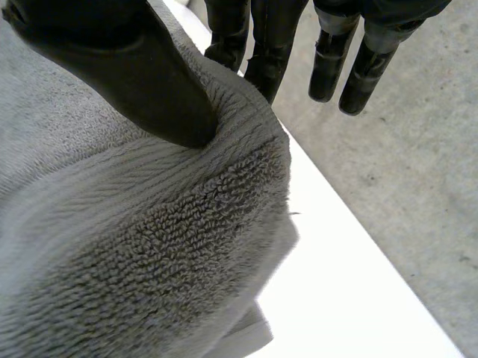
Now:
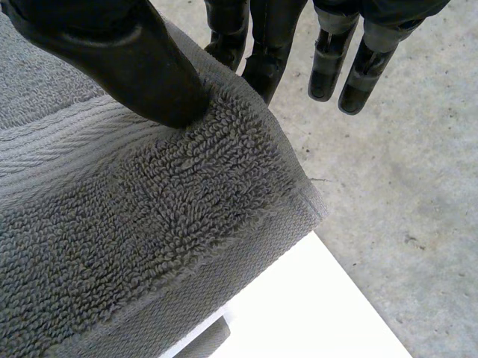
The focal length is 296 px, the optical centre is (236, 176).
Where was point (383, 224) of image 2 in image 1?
[439, 244]
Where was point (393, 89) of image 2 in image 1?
[451, 129]
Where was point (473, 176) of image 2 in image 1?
out of view
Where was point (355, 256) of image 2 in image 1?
[413, 269]
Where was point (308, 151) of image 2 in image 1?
[372, 178]
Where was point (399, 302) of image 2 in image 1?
[452, 310]
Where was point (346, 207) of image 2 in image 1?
[406, 228]
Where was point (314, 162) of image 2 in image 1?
[378, 188]
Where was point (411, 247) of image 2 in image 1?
[465, 265]
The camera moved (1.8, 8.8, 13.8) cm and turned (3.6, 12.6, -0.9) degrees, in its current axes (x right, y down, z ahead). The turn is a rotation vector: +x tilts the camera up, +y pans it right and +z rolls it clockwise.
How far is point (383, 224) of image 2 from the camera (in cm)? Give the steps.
Match in image 1: (439, 244)
Lens distortion: small
With the camera's turn undone = (439, 244) rotated by (-3.6, -12.6, 0.9) degrees = (356, 258)
Shift in y = 258 - 224 = 34 px
Pixels from centre = 258 - 176 = 82 px
Depth = (focal length × move down - pixels from centre × move ahead) / shift = (296 × 8.8 - 82 × 13.8) / 34 = (2604.8 - 1131.6) / 34 = 1473.2 / 34 = 43.3 cm
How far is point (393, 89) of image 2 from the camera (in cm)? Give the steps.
Match in image 1: (451, 129)
Lens distortion: small
With the camera's turn undone = (451, 129) rotated by (-3.6, -12.6, 0.9) degrees = (363, 155)
Shift in y = 155 - 89 = 66 px
Pixels from centre = 155 - 176 = -21 px
Depth = (focal length × move down - pixels from centre × move ahead) / shift = (296 × 8.8 - (-21) × 13.8) / 66 = (2604.8 - (-289.8)) / 66 = 2894.6 / 66 = 43.9 cm
